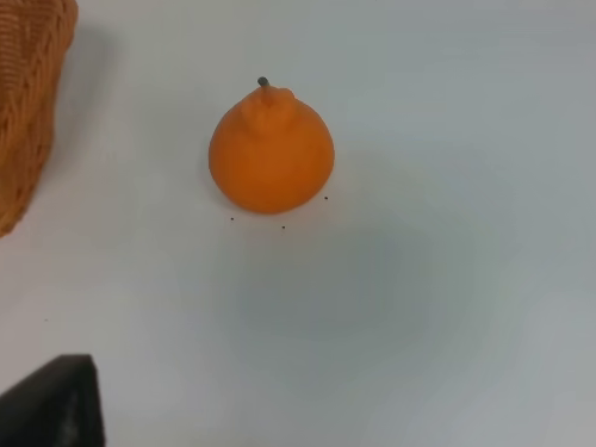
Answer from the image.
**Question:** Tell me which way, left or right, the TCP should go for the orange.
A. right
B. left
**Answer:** B

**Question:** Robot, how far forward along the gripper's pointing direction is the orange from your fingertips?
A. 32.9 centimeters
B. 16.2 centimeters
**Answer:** A

